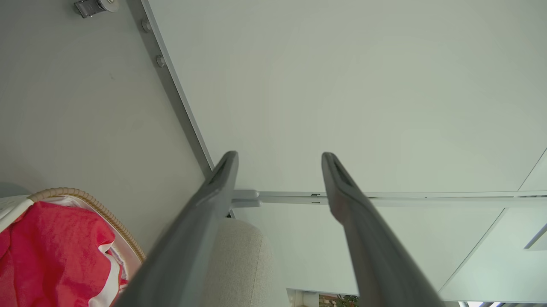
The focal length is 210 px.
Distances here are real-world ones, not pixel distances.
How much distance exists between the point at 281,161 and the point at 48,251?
651 mm

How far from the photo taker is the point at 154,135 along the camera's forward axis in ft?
1.971

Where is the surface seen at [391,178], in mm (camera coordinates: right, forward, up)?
(435, 775, -60)

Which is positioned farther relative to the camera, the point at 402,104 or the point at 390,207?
the point at 390,207

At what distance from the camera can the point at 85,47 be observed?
0.410 m

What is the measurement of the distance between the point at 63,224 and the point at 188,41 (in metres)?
0.539

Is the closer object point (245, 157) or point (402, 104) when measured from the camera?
point (402, 104)

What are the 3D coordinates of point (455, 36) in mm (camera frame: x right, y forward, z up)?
(423, 464, 295)

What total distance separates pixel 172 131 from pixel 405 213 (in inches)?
35.72

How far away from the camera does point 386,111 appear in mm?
623

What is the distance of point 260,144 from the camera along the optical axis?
77.0 centimetres

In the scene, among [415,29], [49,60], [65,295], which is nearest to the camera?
[65,295]

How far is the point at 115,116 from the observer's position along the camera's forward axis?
481mm

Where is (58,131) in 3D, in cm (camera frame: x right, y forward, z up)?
(-39.8, 36.6, 5.7)

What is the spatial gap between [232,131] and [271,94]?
20.1 centimetres

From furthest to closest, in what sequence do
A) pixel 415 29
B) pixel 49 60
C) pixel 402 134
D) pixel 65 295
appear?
pixel 402 134
pixel 415 29
pixel 49 60
pixel 65 295

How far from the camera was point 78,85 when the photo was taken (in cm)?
39.9

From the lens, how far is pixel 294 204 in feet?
3.038

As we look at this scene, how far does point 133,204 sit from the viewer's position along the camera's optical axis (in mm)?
525

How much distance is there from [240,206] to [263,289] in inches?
16.42

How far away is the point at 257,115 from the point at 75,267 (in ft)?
1.869

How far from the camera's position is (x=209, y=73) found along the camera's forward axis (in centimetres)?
63.8
